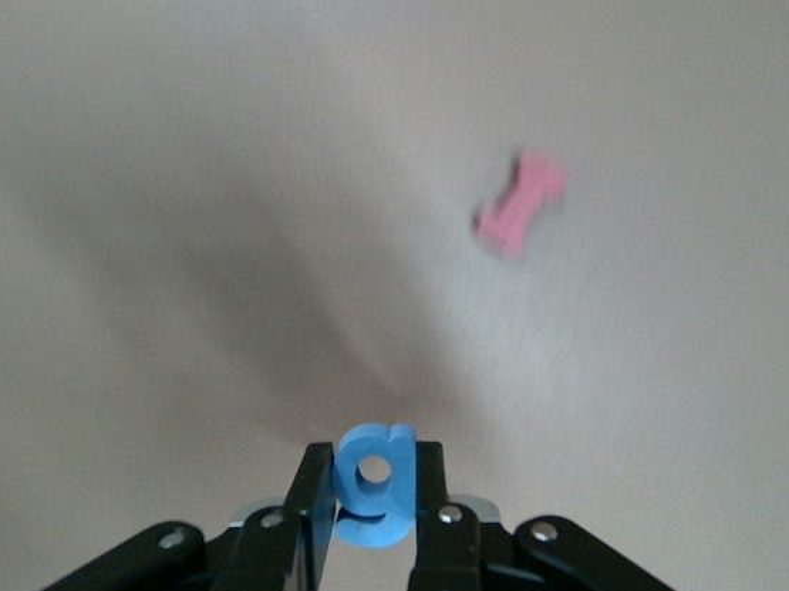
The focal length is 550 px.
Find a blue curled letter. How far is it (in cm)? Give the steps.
Location: (377, 509)
Endpoints: (374, 424), (374, 546)
Apparent size = 546 - 424 = 122 px
Actual size ~ 3.2 cm
Depth = focal length * actual size / apparent size = 550 * 3.2 / 122 = 14.4 cm
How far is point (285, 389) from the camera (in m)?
0.177
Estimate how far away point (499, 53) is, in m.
0.177
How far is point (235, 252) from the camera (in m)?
0.174
